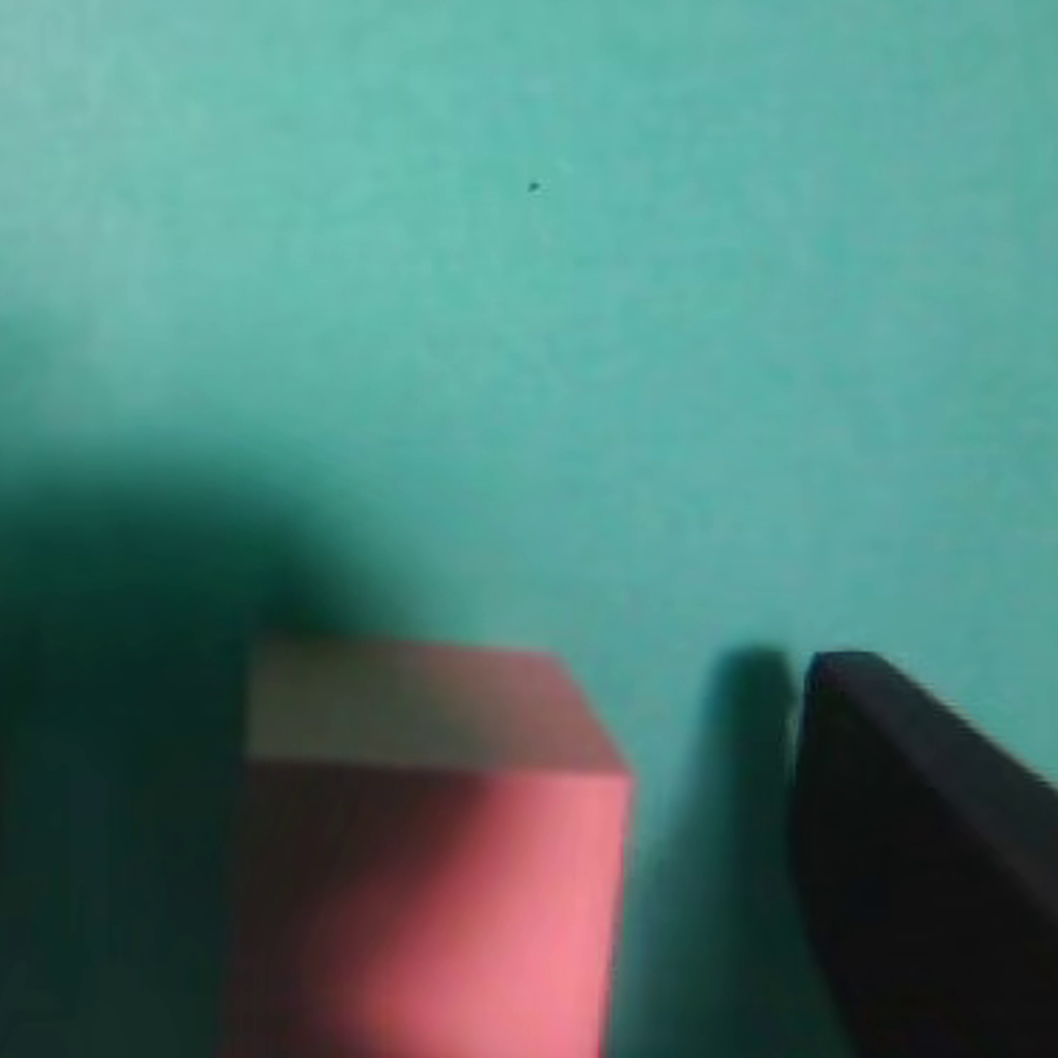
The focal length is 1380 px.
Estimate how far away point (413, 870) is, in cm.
10.4
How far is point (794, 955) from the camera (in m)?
0.138
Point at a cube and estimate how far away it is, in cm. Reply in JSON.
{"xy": [438, 791], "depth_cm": 10.3}
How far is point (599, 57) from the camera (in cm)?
12.8
